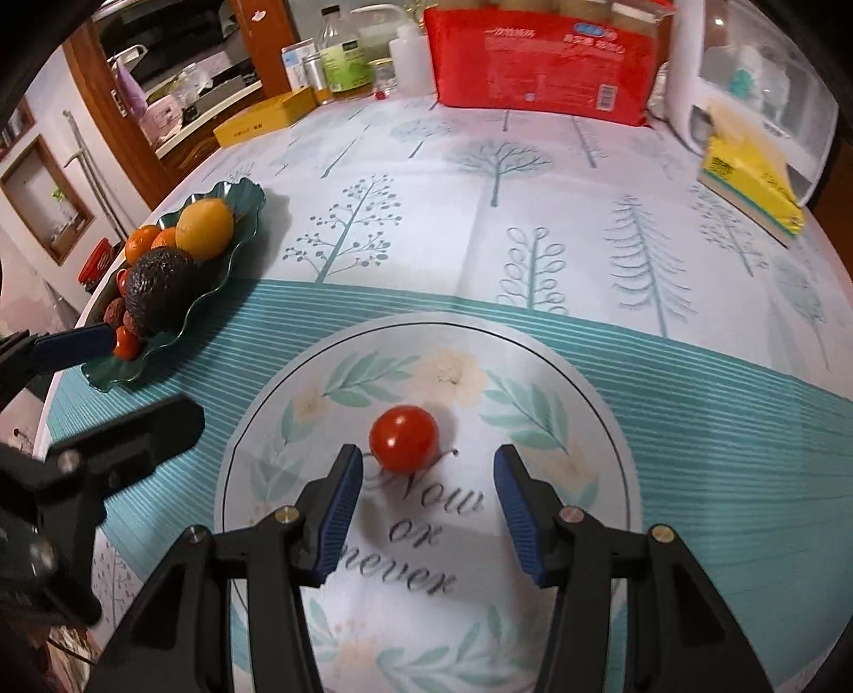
From where the picture was taken, the dark green wavy-edged plate at (x=244, y=195) is about 23.6 cm away.
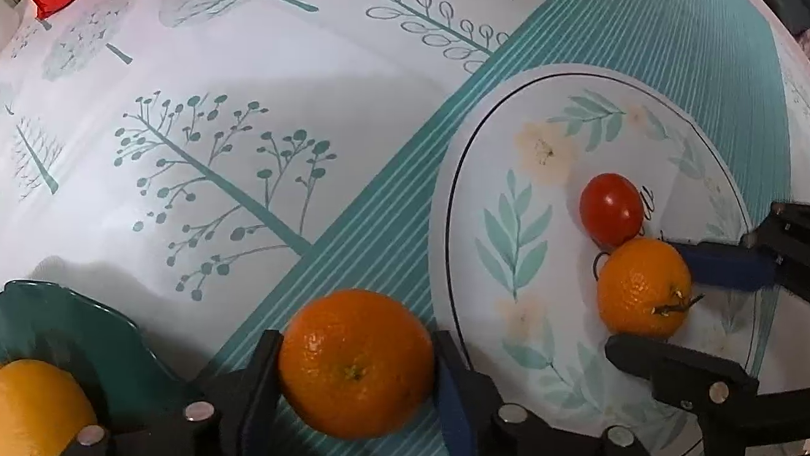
From where the picture was taken, the dark green leaf-shaped dish at (x=44, y=321) is about 11.8 cm away.
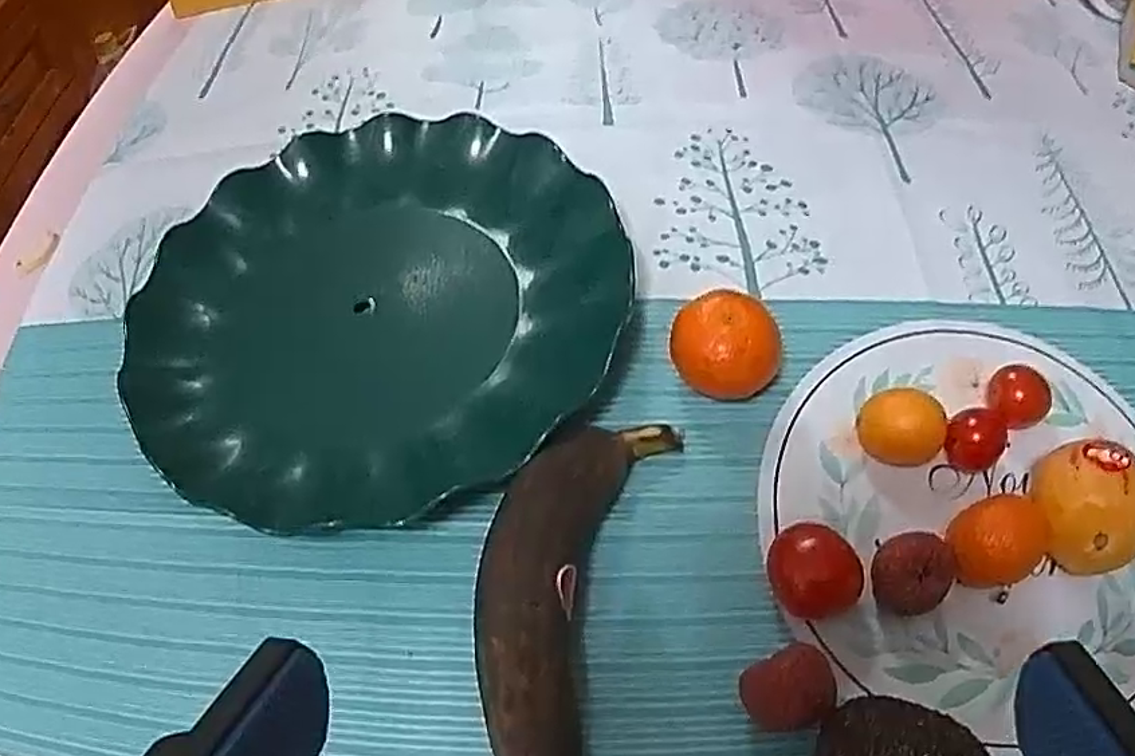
From where the picture was taken, the small red fruit at (x=812, y=569) is about 27.9 cm away.
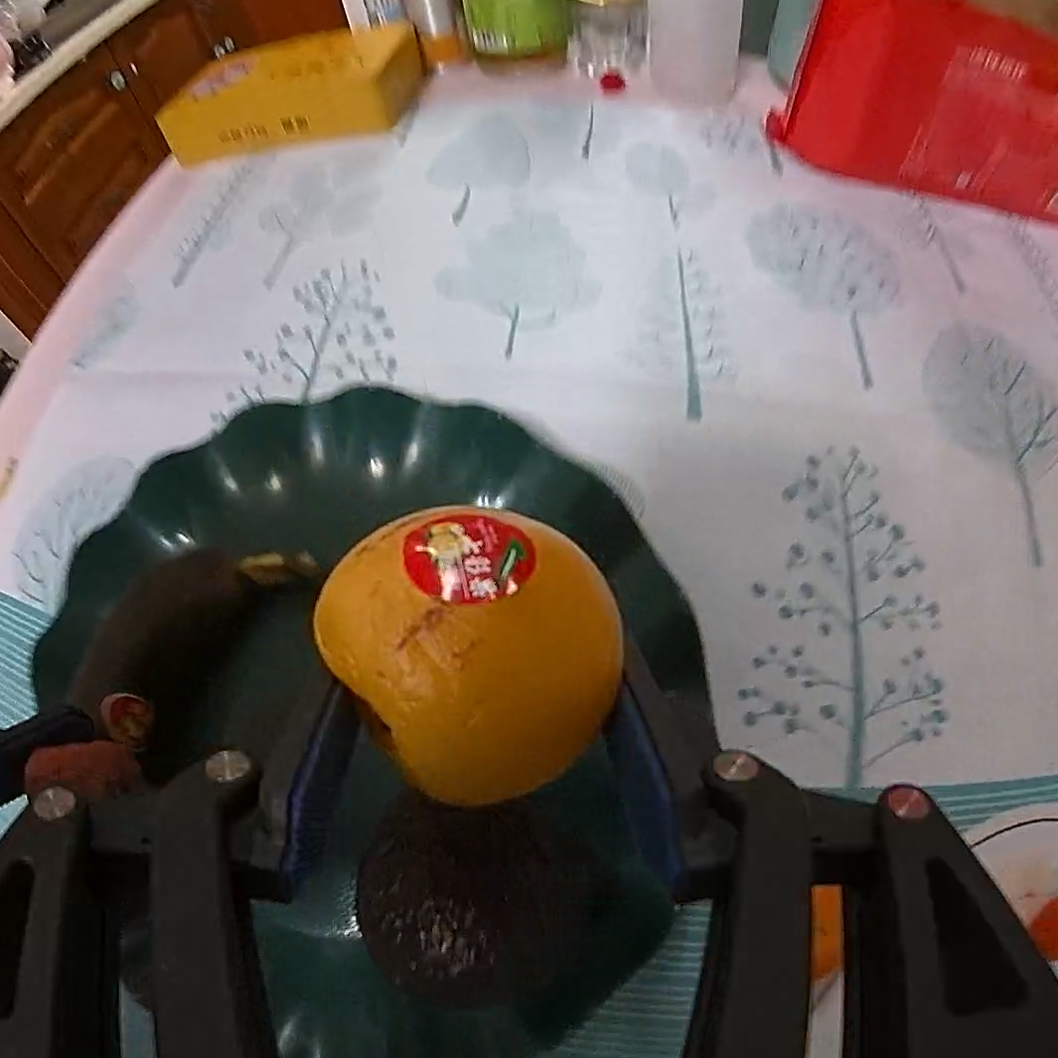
From where the picture was taken, the large orange at (x=474, y=630) is about 9.1 cm away.
